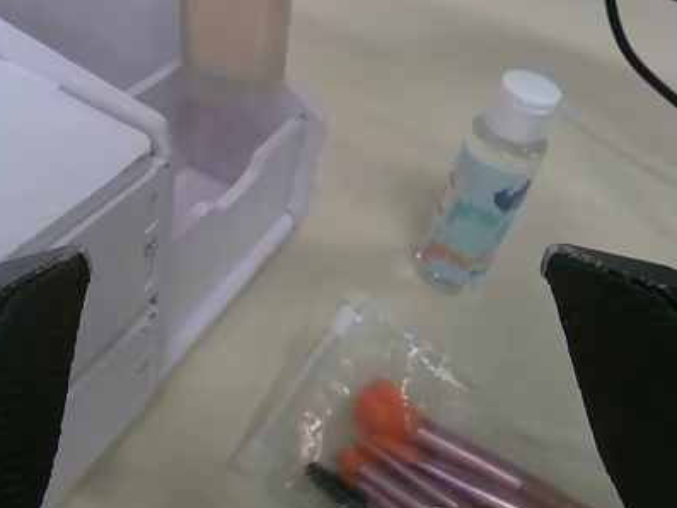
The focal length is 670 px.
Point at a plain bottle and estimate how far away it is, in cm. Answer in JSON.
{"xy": [502, 155], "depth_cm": 25.6}
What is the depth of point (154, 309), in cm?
20.2
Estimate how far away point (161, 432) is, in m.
0.24
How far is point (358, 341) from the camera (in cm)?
28.0
